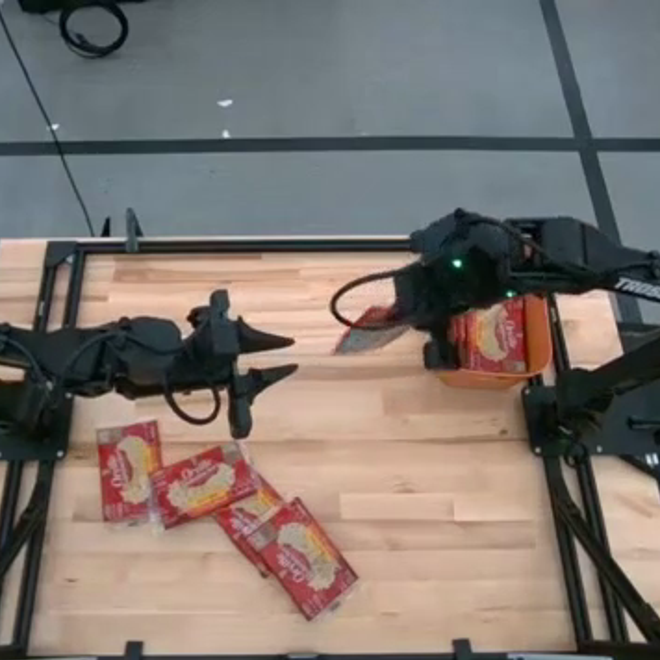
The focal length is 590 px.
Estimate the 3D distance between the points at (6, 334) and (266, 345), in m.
0.30
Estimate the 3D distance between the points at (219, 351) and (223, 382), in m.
0.08
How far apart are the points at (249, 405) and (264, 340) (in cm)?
10.0
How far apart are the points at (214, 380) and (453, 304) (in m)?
0.30
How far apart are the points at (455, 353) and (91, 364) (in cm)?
43.2
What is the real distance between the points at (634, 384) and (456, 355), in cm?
29.9
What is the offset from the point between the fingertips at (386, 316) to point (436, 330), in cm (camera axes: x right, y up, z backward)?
4.9, -2.1, 8.2
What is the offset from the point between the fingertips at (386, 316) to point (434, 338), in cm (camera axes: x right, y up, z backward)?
4.2, -3.0, 10.2
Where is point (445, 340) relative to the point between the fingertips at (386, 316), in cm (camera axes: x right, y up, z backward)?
5.7, -3.2, 9.6
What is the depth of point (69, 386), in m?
0.67
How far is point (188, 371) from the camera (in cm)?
68.1
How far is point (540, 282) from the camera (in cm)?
60.8
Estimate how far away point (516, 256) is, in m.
0.62
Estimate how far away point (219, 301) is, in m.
0.73
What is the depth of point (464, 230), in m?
0.61
